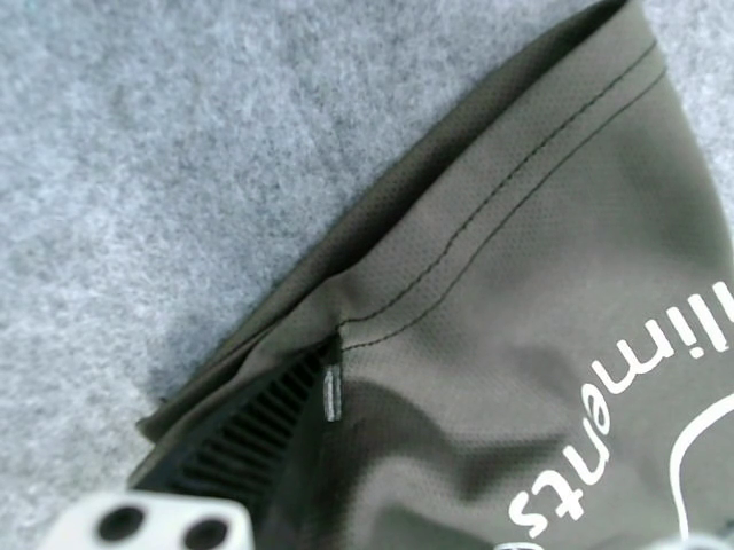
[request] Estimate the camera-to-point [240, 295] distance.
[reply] Roughly 0.121 m
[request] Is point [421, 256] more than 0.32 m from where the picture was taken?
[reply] No
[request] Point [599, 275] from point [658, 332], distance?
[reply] Roughly 0.029 m
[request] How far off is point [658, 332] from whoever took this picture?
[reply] Roughly 0.156 m
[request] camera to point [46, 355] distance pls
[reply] Roughly 0.114 m
